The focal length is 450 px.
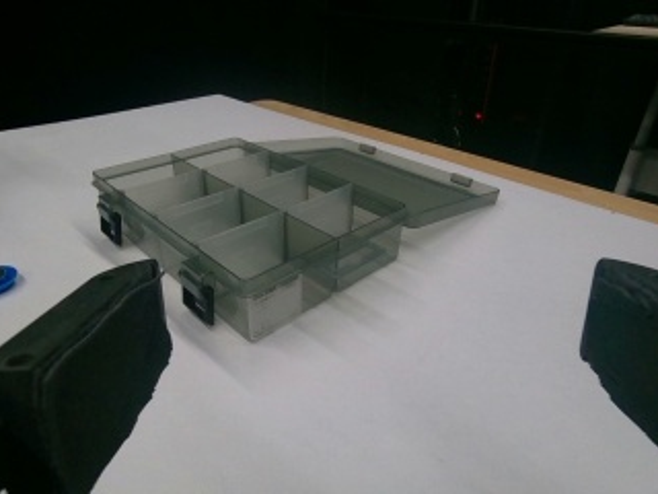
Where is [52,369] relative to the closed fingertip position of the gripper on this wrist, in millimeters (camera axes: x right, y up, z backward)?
(-46, -10, 54)

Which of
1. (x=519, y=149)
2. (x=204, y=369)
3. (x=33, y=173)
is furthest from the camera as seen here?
(x=519, y=149)

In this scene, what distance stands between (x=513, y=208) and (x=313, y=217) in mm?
197

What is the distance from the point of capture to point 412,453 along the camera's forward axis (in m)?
0.185

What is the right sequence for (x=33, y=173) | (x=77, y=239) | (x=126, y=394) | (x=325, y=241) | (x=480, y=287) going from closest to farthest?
(x=126, y=394) < (x=325, y=241) < (x=480, y=287) < (x=77, y=239) < (x=33, y=173)

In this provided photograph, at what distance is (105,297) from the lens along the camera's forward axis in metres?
0.073

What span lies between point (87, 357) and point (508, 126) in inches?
80.18

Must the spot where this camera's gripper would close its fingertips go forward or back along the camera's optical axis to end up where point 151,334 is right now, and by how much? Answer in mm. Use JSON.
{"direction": "back", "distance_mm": 31}

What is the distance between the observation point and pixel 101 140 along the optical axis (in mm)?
519

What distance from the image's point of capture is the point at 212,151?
0.394 m

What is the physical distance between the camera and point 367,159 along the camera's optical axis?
1.544 ft

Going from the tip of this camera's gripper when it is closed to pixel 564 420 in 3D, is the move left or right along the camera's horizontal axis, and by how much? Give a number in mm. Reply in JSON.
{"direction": "right", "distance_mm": 97}

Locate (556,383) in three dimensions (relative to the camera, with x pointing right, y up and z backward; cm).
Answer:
(11.3, -6.8, -21.9)

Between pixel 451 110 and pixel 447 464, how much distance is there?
180.4cm

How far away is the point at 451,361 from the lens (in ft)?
0.759

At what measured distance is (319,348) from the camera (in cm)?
23.7

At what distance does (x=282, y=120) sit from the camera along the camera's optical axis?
2.027ft

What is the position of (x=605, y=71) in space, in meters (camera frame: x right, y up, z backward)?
(0.968, 0.616, -1.544)

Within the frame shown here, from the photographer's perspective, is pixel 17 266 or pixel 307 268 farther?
pixel 17 266

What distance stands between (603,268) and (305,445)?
14.6cm

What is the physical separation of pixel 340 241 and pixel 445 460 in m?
0.121

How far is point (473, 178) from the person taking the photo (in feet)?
1.469

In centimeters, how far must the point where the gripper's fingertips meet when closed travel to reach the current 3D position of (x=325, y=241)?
15.2

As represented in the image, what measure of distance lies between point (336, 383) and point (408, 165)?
0.289m

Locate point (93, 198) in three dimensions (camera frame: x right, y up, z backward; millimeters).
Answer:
(-204, 42, -388)

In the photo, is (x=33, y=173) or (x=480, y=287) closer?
(x=480, y=287)
